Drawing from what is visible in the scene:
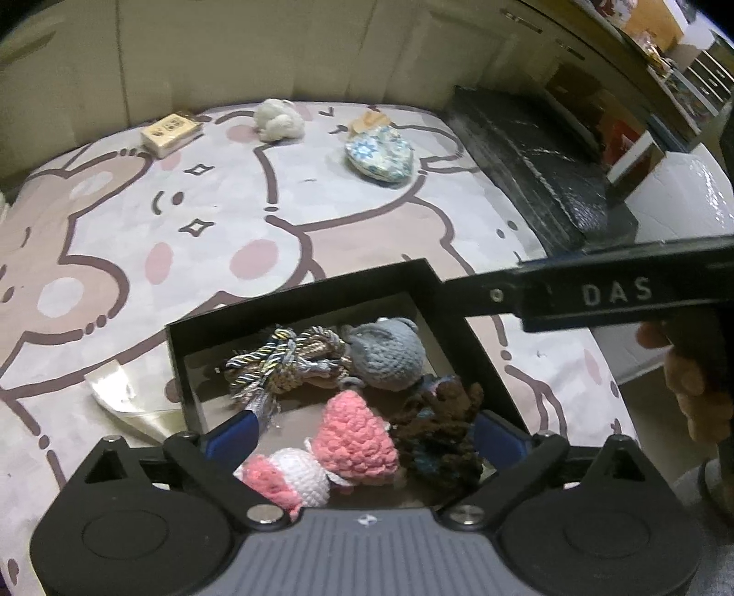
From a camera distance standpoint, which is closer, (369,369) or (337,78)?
(369,369)

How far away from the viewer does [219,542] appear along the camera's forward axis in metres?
0.04

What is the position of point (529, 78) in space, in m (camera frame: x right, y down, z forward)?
(0.302, -0.465, 0.496)

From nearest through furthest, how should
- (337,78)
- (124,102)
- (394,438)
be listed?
(394,438), (124,102), (337,78)

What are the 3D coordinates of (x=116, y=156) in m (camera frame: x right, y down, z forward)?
(-0.326, -0.199, 0.295)

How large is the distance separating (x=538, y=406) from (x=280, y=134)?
1.390 feet

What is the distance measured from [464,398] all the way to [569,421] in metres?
0.18

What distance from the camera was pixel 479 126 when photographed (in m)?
0.46

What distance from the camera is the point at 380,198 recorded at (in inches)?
14.51

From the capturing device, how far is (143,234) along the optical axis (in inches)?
10.35

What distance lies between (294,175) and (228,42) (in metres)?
0.23

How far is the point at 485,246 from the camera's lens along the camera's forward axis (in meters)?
0.39

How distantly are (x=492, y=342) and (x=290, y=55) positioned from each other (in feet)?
1.49

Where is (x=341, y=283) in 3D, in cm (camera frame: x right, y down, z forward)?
(-2.4, -2.1, 23.1)

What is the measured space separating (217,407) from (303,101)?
452mm

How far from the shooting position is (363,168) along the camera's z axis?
1.211ft

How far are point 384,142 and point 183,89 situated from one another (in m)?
0.29

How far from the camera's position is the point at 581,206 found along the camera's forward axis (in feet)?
1.26

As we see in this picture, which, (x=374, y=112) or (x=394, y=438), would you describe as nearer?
(x=394, y=438)

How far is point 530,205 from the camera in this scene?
0.42 metres

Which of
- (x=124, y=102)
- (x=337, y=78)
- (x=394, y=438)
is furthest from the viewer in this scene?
(x=337, y=78)

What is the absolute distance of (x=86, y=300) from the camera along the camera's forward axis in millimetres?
218
